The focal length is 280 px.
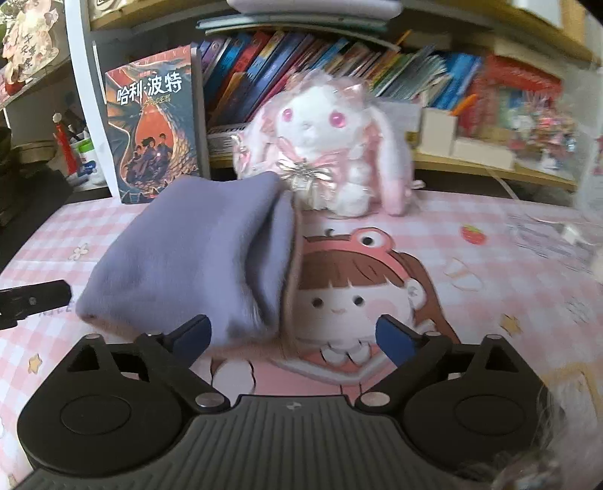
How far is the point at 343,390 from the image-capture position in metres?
0.180

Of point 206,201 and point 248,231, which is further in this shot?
point 206,201

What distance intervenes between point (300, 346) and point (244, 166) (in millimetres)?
254

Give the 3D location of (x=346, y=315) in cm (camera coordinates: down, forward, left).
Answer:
(5.4, 23.1, -4.7)

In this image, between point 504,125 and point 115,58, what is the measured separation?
71.0 centimetres

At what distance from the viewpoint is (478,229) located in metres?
0.308

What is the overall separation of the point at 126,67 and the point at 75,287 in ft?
1.044

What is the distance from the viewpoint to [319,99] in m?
0.278

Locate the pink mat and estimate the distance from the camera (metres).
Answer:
(471, 264), 0.263 metres

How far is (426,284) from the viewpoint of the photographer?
0.816 feet

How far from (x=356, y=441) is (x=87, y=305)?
0.232 meters

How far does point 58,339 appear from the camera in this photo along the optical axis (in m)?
0.212

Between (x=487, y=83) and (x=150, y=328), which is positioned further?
(x=487, y=83)

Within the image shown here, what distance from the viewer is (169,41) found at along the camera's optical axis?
468 mm

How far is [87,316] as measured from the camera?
0.195 meters

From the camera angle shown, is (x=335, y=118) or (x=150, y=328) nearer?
(x=150, y=328)

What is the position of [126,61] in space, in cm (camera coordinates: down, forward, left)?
(-36.8, 38.2, 32.0)

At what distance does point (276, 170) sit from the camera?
13.13 inches
